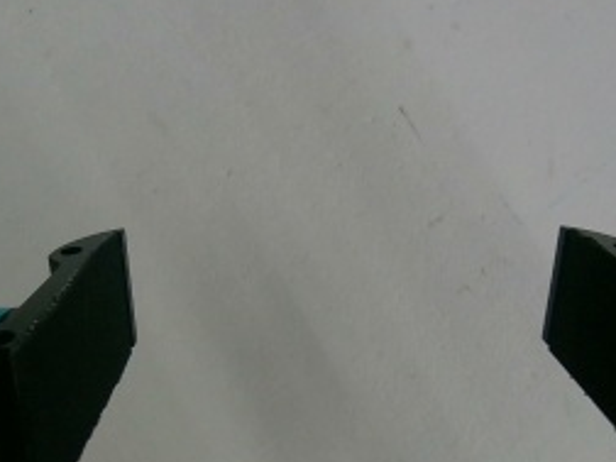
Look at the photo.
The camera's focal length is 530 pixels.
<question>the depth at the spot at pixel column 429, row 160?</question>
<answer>21.0cm or so.</answer>
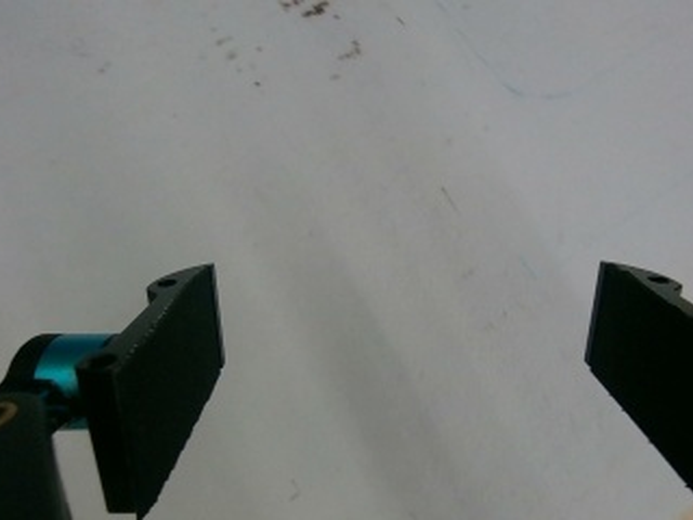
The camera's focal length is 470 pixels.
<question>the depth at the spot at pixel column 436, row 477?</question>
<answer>21.3cm or so.</answer>
